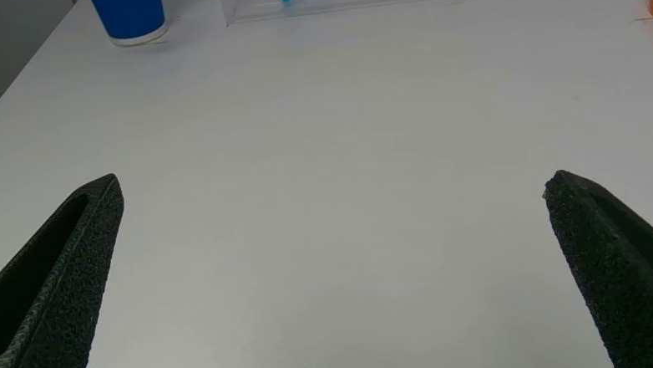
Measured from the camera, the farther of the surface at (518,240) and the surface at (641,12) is the surface at (641,12).
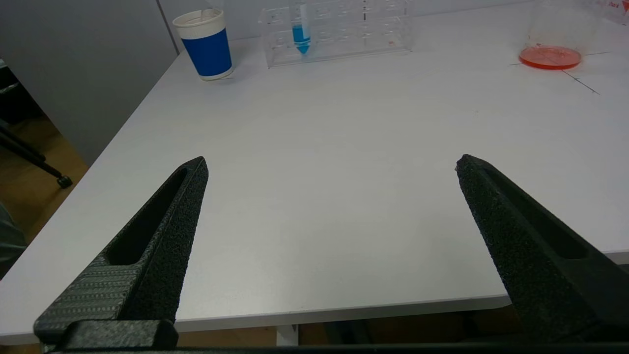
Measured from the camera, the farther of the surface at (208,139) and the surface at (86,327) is the surface at (208,139).
